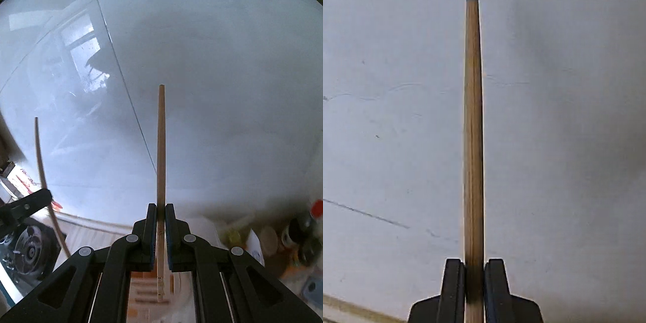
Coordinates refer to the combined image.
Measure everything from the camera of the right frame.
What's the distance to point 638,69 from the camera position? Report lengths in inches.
5.6 inches

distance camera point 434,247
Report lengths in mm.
249 millimetres

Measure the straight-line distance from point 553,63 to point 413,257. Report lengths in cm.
17.9 centimetres

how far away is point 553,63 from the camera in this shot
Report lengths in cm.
14.8 centimetres

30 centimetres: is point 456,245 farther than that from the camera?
no

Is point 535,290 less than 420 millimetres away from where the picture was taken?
yes

